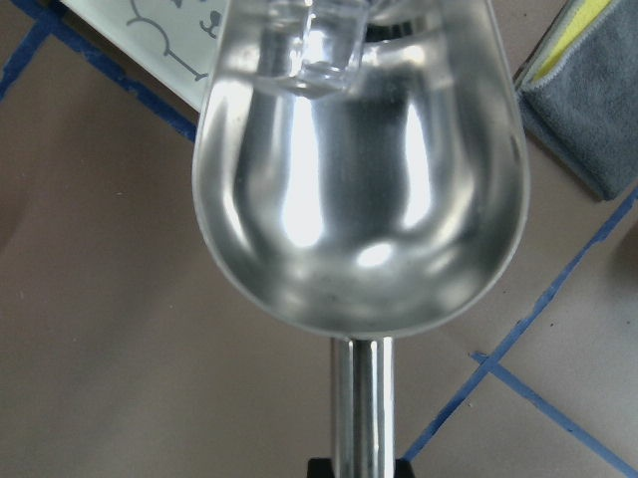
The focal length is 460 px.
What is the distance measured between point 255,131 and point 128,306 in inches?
8.71

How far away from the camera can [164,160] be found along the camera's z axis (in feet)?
0.98

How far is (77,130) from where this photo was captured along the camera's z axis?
28.6 centimetres

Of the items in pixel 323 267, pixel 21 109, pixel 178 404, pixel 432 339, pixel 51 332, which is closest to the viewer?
pixel 323 267

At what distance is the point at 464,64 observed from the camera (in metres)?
0.16

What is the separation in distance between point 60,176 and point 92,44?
0.08 metres

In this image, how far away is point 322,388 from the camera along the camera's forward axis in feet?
1.17

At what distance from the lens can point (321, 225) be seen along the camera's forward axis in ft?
0.44

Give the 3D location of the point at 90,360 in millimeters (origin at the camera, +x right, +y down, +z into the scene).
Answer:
(-160, 86, 320)

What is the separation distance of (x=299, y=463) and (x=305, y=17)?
1.086ft

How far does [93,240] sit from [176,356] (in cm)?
9.9

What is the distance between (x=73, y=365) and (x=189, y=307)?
0.292ft

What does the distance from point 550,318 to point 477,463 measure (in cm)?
14.1

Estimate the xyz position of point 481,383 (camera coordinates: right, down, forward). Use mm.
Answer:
(133, 121, 380)

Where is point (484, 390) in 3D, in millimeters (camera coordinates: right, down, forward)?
(137, 127, 382)

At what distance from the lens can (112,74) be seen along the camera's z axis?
28.3 centimetres

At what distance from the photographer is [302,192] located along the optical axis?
139 millimetres

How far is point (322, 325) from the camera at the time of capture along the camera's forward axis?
0.395 ft

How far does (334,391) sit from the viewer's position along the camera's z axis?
112mm

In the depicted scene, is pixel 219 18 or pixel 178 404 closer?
pixel 219 18

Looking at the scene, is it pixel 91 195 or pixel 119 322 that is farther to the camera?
pixel 119 322

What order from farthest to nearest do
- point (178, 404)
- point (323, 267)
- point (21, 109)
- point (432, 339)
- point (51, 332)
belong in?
point (432, 339) → point (178, 404) → point (51, 332) → point (21, 109) → point (323, 267)

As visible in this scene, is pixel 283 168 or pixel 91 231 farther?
pixel 91 231
